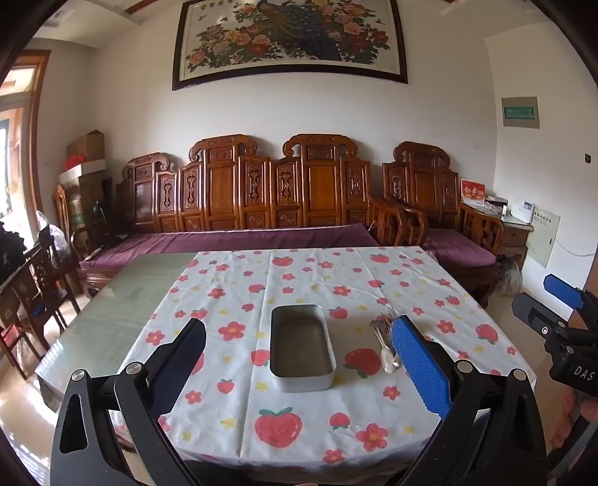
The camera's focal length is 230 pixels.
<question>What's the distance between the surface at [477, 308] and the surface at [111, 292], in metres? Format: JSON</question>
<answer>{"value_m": 1.279}</answer>
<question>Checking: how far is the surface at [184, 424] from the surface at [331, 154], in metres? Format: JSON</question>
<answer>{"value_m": 1.614}</answer>
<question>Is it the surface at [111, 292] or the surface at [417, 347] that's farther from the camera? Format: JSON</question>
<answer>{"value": "surface at [111, 292]"}</answer>
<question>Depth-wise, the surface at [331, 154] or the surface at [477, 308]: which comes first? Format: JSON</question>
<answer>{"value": "surface at [477, 308]"}</answer>
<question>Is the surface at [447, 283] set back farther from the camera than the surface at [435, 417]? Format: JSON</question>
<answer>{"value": true}</answer>
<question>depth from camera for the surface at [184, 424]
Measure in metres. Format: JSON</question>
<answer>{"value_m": 0.291}</answer>
